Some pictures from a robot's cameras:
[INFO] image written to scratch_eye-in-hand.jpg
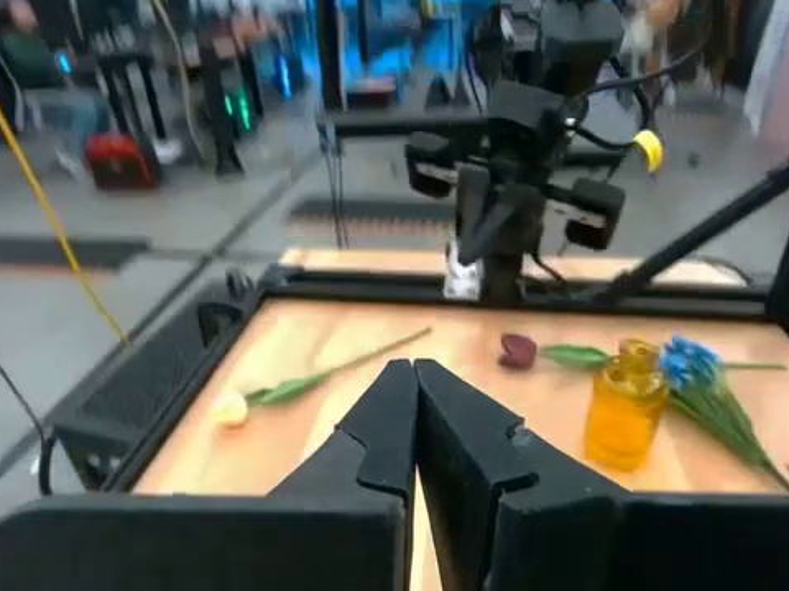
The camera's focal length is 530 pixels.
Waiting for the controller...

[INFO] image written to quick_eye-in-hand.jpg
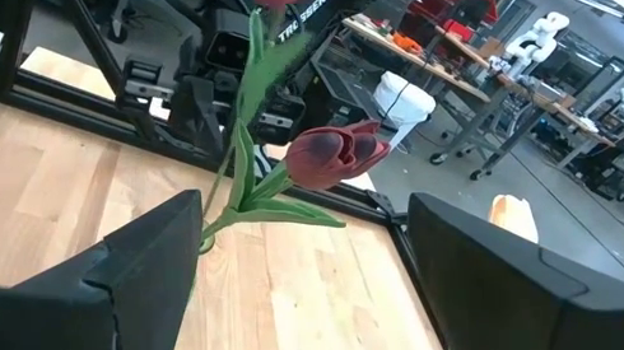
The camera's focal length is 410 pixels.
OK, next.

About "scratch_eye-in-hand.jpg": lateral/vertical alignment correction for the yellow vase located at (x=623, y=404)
Slide 23.0 cm to the right and 20.0 cm down.
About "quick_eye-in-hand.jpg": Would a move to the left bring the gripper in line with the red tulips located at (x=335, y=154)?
Nope.
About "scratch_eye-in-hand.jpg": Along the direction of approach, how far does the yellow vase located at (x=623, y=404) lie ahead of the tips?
Around 32.9 cm forward.
